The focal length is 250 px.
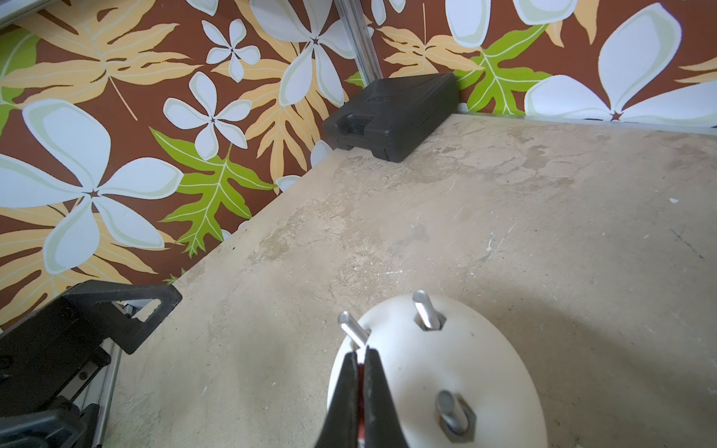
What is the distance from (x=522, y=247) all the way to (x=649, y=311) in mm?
93

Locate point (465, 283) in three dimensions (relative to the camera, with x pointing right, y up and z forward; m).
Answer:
(0.110, -0.057, 0.254)

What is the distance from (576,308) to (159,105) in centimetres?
63.3

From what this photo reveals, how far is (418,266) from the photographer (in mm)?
291

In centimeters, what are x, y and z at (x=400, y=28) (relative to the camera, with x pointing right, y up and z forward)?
(8.7, 36.7, 50.7)

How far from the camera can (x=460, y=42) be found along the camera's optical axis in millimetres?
434

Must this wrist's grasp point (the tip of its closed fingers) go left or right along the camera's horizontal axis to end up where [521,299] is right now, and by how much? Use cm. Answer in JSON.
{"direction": "right", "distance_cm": 14.6}

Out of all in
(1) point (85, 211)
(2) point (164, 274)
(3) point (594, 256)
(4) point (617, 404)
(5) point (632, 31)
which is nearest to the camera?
(4) point (617, 404)

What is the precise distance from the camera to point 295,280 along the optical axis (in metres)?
0.36

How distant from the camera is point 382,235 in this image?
1.143ft

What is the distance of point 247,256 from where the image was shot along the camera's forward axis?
0.46 m

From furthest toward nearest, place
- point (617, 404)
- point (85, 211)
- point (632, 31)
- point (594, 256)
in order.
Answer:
1. point (85, 211)
2. point (632, 31)
3. point (594, 256)
4. point (617, 404)

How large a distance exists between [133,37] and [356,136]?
1.258 ft

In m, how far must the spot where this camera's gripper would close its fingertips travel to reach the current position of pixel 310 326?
0.22

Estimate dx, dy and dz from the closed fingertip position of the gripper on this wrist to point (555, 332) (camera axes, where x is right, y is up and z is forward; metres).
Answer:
(0.156, -0.030, 0.103)

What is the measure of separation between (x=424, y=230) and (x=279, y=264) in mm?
231

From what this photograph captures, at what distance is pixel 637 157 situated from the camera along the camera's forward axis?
0.27 metres

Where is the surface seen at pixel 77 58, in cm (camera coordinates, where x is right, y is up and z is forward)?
(-41.6, 22.8, 37.3)

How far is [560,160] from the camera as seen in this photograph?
30.6 centimetres

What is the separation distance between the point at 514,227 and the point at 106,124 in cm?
62.1

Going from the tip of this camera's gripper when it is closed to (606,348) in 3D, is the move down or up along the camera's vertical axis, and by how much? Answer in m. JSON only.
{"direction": "down", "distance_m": 0.033}

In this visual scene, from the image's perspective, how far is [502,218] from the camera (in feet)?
0.94

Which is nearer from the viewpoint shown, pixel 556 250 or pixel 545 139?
pixel 556 250

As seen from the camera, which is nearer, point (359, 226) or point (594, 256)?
point (594, 256)

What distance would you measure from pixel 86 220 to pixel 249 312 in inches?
13.91

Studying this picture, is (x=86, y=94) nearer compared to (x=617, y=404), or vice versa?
(x=617, y=404)

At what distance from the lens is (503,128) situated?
391 mm
